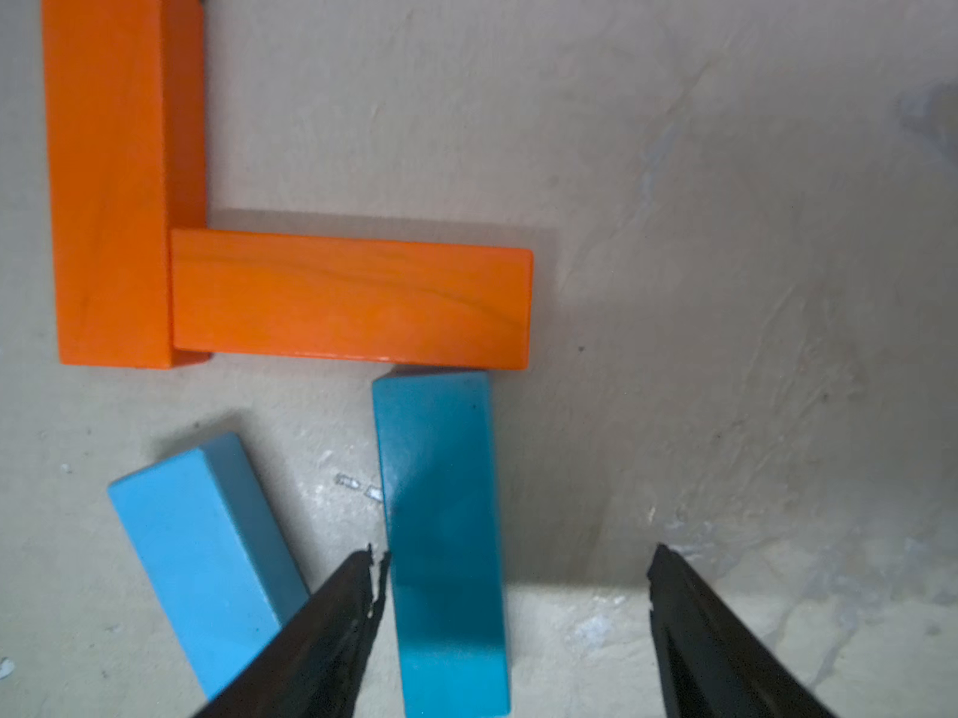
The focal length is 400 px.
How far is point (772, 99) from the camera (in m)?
0.110
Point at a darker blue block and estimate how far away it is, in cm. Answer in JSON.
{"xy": [443, 534], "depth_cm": 10.5}
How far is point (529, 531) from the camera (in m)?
0.122
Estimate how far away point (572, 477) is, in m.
0.120
